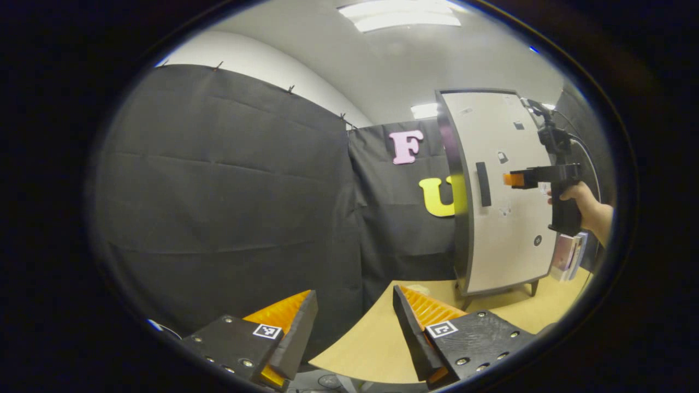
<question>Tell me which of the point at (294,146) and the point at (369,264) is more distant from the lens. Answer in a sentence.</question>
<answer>Of the point at (294,146) and the point at (369,264), the camera is farther from the point at (369,264).</answer>
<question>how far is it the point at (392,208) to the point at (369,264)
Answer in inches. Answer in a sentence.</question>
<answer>The distance separating the point at (392,208) and the point at (369,264) is roughly 16.7 inches.</answer>
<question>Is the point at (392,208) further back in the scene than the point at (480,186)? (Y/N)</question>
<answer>Y</answer>
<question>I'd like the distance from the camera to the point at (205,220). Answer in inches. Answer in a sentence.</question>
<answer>In camera coordinates, the point at (205,220) has a depth of 18.1 inches.</answer>
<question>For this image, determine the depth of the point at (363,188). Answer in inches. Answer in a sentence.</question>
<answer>The point at (363,188) has a depth from the camera of 42.3 inches.</answer>
